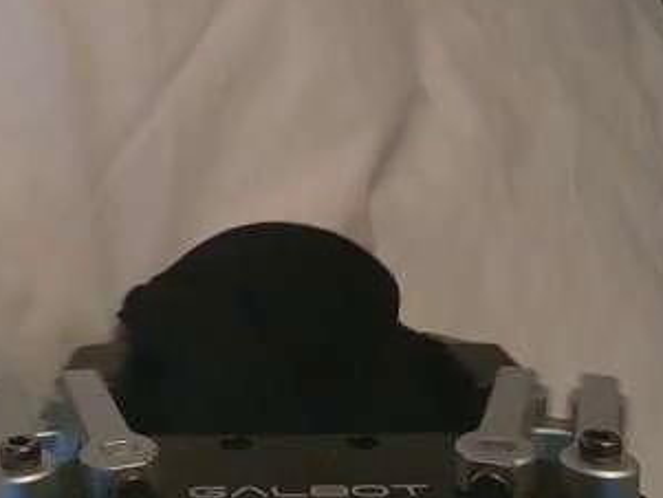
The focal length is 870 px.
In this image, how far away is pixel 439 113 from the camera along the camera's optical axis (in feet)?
1.299

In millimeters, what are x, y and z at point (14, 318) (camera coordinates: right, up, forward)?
(-64, -14, 171)

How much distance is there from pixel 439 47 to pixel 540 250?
11.1 centimetres

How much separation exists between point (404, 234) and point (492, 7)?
268 mm

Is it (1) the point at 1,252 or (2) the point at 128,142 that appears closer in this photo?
(1) the point at 1,252

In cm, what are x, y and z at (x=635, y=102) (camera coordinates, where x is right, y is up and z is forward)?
(23.7, 11.7, 70.4)

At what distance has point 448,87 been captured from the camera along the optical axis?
417 millimetres

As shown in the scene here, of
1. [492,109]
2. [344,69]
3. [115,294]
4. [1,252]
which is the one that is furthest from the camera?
[492,109]

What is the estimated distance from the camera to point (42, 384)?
0.554ft

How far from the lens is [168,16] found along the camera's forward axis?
0.250 meters

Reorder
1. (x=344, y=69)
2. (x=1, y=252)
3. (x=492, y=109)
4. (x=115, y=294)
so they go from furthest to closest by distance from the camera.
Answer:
(x=492, y=109)
(x=344, y=69)
(x=115, y=294)
(x=1, y=252)

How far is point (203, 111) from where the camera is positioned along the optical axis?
24.7cm

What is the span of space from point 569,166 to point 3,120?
0.371 metres

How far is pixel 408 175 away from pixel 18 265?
7.70 inches

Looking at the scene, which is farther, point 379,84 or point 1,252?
point 379,84

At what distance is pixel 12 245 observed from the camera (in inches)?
7.11

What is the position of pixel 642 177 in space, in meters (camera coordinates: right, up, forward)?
(0.208, 0.050, 0.609)

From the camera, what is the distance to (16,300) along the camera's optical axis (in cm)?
17.4

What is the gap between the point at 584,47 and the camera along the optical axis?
67.0cm

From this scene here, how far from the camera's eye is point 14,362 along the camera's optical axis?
0.165m

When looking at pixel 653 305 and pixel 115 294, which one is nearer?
pixel 115 294

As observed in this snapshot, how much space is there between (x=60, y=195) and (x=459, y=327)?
178mm

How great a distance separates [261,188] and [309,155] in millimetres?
30
